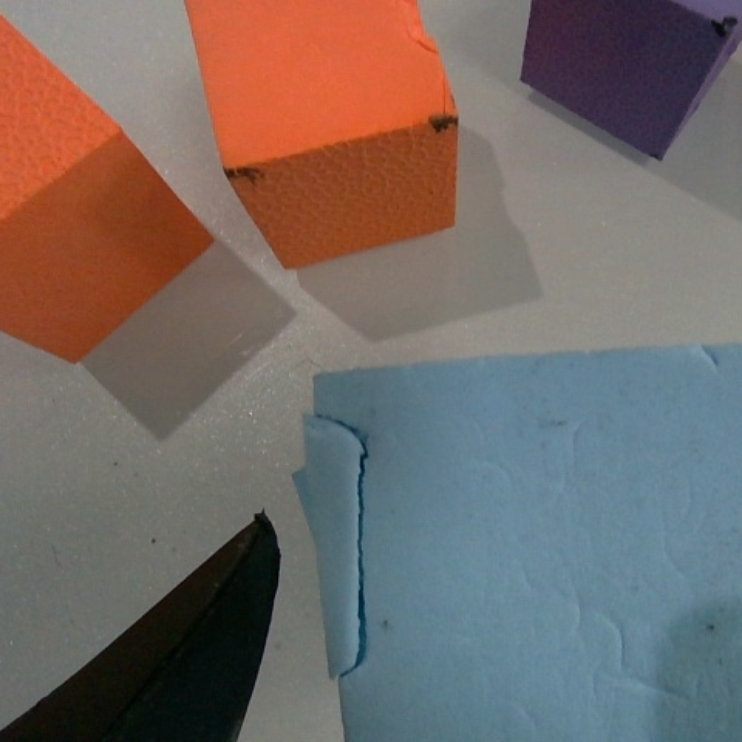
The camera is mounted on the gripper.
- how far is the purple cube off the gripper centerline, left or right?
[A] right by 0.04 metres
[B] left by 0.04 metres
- A
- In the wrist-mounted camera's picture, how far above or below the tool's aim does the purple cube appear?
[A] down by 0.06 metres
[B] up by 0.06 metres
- B
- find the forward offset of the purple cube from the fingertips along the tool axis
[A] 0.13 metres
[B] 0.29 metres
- A
